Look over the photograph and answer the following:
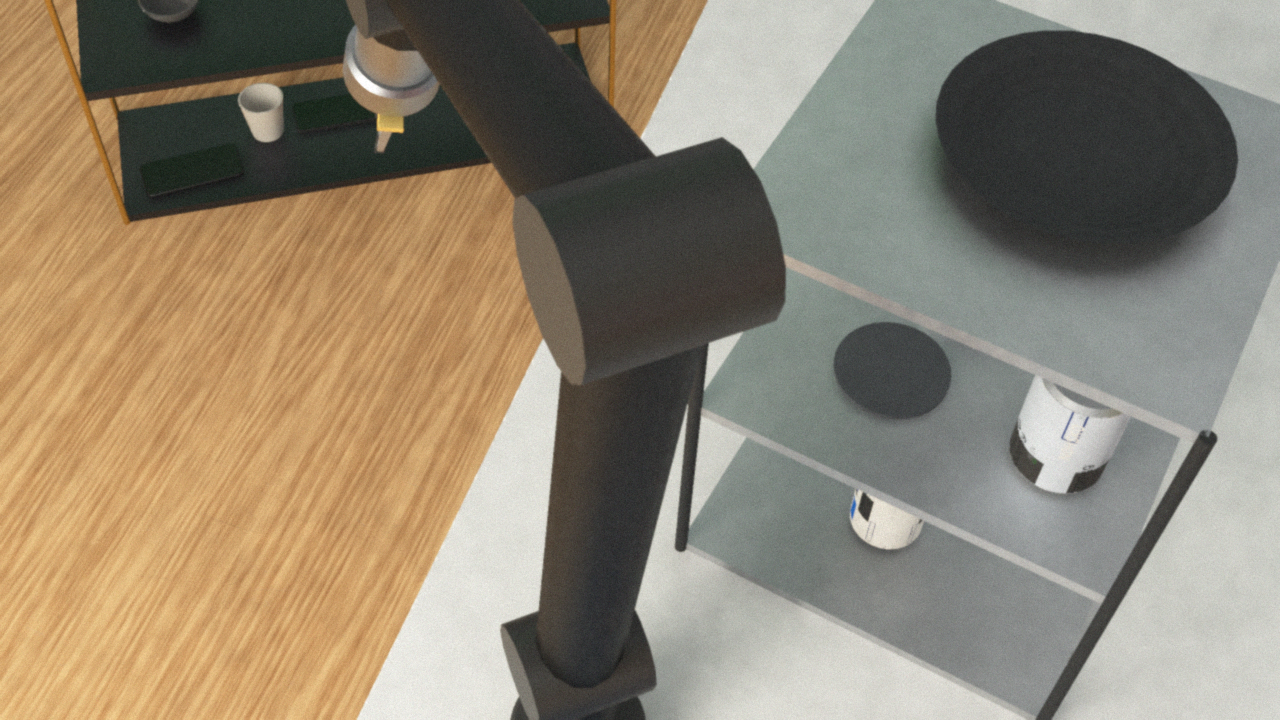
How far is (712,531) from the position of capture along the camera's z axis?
1.383m

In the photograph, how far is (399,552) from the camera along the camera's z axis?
214.5 centimetres

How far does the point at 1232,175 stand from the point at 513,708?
0.687 m

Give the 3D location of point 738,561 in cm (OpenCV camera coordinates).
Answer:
(8.8, 18.0, 136.5)

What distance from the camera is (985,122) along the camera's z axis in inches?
43.08

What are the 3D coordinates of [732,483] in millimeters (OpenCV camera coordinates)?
(86, 114, 1414)

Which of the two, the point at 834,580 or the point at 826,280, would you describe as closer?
the point at 826,280

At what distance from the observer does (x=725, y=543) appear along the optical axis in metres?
1.376

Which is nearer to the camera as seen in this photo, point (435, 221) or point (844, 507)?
point (844, 507)

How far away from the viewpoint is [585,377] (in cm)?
63.9

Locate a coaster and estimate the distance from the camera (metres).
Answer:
(892, 370), 1.228 metres

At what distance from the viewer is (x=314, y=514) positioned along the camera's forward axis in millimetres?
2177

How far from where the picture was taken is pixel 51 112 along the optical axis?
8.673 feet

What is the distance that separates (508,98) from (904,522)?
710 millimetres

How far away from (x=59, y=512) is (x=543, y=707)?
4.295ft

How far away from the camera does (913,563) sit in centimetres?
136.9

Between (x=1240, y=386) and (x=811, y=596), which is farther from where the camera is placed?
(x=1240, y=386)

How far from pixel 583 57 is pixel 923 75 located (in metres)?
1.699
